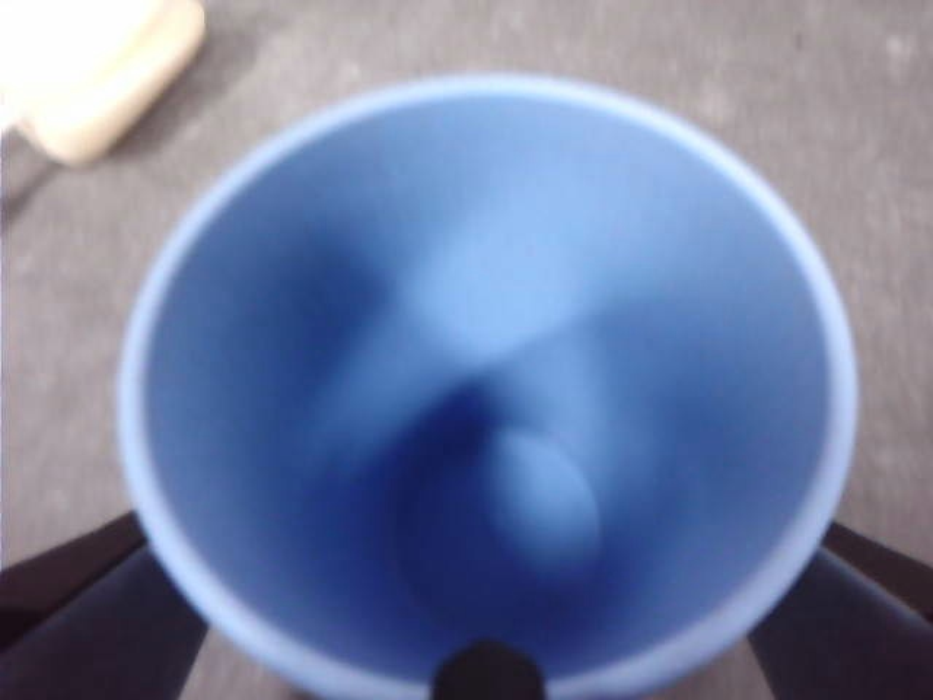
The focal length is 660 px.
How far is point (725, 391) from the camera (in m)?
0.09
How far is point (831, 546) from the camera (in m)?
0.08
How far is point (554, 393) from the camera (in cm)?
13.5
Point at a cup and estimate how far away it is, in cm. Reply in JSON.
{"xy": [490, 360], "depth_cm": 13.2}
